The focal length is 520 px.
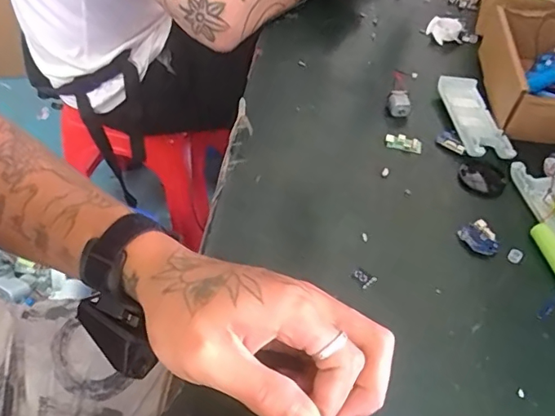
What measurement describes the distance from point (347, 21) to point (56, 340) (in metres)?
0.462

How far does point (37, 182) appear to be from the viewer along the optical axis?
34.8 centimetres

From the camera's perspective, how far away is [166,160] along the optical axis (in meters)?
0.974

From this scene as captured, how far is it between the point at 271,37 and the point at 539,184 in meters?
0.304

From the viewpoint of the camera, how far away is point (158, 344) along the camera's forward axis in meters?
0.273

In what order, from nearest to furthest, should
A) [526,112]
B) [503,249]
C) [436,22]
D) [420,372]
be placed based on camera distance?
[420,372] < [503,249] < [526,112] < [436,22]

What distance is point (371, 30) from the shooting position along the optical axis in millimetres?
587

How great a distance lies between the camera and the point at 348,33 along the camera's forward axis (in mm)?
582

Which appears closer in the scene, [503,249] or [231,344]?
[231,344]

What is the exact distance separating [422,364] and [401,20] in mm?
416

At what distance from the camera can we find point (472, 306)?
365mm

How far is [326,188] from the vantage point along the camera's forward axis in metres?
0.434

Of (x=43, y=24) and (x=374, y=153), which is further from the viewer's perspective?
(x=43, y=24)

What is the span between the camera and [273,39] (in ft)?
1.832

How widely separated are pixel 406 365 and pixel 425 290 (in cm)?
6.2

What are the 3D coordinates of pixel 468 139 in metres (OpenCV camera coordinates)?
(0.167, -0.061, 0.461)

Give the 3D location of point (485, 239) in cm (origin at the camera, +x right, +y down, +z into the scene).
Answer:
(15.7, 2.4, 39.8)

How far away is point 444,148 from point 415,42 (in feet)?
0.538

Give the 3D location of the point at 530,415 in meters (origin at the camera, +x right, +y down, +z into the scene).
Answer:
(0.153, 0.126, 0.319)

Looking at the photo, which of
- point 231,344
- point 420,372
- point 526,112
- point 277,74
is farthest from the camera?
point 277,74

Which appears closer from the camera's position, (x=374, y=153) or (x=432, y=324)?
(x=432, y=324)

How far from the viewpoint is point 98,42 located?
0.754 metres

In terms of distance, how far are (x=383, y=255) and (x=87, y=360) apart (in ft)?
0.980
